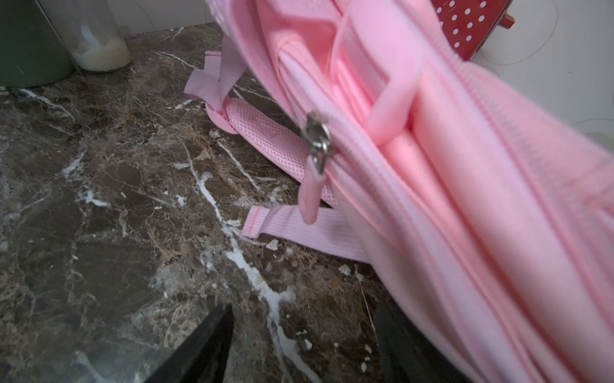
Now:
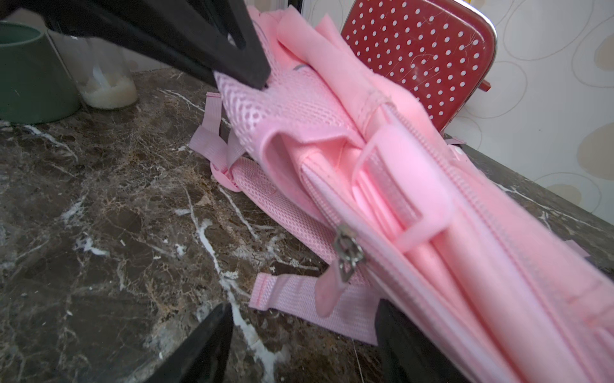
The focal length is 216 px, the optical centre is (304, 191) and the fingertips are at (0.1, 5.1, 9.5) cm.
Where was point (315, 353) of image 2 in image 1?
[320, 293]
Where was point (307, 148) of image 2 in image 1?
[287, 31]
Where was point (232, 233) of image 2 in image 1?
[233, 184]
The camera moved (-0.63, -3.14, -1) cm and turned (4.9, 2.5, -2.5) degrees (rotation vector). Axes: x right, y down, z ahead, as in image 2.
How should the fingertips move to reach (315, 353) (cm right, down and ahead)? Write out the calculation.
In image 1: (320, 293)
Lens distortion: small, but non-square pixels can throw off triangulation
Depth ≈ 16.9 cm
Right of the camera ≈ 0.8 cm
Down from the camera ≈ 11.9 cm
From the fingertips = (right, down, depth) - fingertips = (0.8, 11.9, 16.9) - (0.1, 5.1, 9.5) = (0.7, 6.8, 7.4) cm
If I closed now, would that point be between the fingertips? no
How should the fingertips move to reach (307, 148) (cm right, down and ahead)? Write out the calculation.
In image 1: (287, 31)
Lens distortion: small
Corrected for the turn = (287, 31) rotated by (-4.9, -2.5, 2.5) degrees = (285, 57)
Shift in y = 57 - 148 = -91 px
Pixels from centre = 57 - 191 = -134 px
Depth = (focal length * move down - pixels from centre * move ahead) / shift = (216 * (-3.14) - (-134) * (-1)) / (-91) = (-678.24 - 134) / (-91) = -812.24 / (-91) = 8.9 cm
Right of the camera = (x - centre x) * depth / focal length = (307 - 304) * 8.9 / 216 = 0.1 cm
Down from the camera = (y - centre y) * depth / focal length = (148 - 191) * 8.9 / 216 = -1.8 cm
From the fingertips = (right, down, depth) - fingertips = (0.1, -1.8, 8.9) - (0.1, 5.1, 9.5) = (0.0, -6.9, -0.6) cm
If I closed now, would that point be between the fingertips? no
